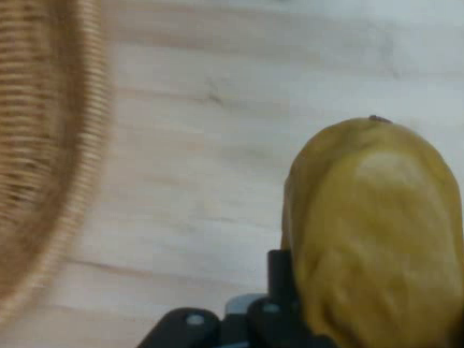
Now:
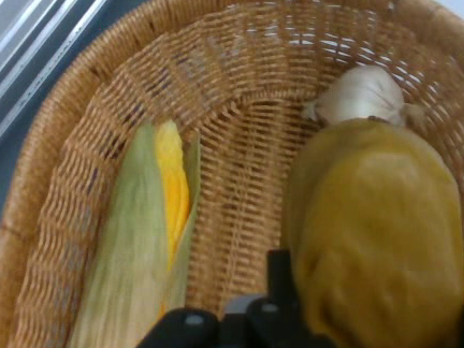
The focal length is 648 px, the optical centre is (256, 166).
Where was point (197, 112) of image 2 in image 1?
out of view
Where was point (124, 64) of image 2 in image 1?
out of view
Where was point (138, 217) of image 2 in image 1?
out of view
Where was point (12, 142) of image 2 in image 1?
out of view
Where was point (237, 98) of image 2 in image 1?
out of view
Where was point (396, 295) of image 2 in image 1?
moved
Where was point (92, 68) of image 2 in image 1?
out of view
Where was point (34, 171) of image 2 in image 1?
out of view
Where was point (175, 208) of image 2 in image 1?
out of view
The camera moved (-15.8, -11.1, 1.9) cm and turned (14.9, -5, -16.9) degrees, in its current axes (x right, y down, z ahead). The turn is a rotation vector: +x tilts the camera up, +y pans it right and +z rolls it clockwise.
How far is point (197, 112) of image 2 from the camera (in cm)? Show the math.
In image 1: out of view, so can't triangulate
Depth: about 38.7 cm
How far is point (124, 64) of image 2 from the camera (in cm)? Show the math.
In image 1: out of view, so can't triangulate
Depth: about 36.2 cm
